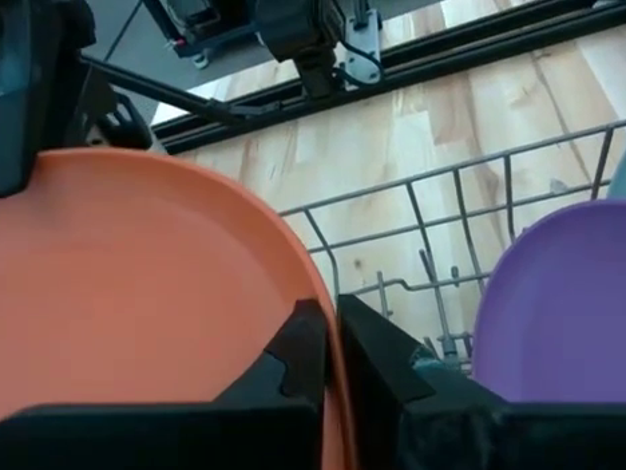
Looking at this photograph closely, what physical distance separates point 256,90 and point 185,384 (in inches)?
26.68

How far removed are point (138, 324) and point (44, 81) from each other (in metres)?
0.088

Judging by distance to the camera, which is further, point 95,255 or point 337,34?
point 337,34

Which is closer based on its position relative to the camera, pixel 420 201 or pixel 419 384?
pixel 419 384

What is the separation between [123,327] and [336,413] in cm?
8.1

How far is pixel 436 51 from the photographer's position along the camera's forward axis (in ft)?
2.004

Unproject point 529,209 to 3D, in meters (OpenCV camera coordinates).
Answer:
(0.206, -0.024, 0.426)

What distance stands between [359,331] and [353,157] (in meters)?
0.498

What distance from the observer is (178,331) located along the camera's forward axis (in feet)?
0.436

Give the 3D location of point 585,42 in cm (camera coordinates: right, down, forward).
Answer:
(32.5, -23.1, 53.4)

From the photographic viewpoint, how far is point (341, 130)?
0.606 meters

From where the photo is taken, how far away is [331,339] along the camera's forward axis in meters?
0.087

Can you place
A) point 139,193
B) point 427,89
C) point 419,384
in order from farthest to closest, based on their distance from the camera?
point 427,89 > point 139,193 > point 419,384

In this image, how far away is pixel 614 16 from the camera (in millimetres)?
518

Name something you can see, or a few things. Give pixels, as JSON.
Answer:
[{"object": "purple plate", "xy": [593, 303]}]

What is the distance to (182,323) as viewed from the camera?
133 mm

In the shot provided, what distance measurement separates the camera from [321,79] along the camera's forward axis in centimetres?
58.6

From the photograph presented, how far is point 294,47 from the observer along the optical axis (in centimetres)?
52.5
